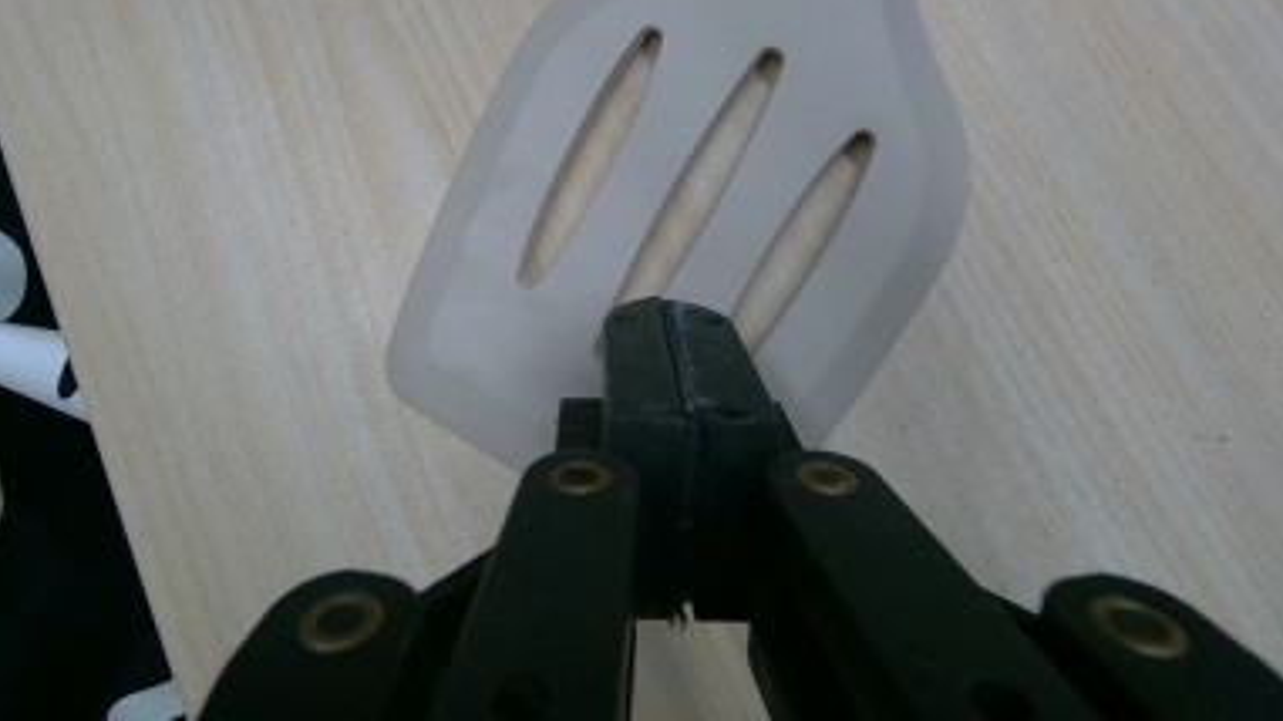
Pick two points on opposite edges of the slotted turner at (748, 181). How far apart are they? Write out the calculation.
Actual size ≈ 8.5 cm
Edge pixels: (443, 205), (963, 165)
Size in pixels = √((963 − 443)² + (205 − 165)²) = 522 px
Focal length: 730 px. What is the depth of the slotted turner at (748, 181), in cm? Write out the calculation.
Depth = focal length × actual size ÷ size in pixels = 730 × 8.5 ÷ 522 = 11.9 cm
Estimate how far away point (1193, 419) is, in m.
0.11
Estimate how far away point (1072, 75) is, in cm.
11.9
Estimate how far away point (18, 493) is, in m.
0.15
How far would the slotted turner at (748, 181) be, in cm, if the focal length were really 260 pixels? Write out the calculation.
Depth = focal length × actual size ÷ size in pixels = 260 × 8.5 ÷ 522 = 4.2 cm
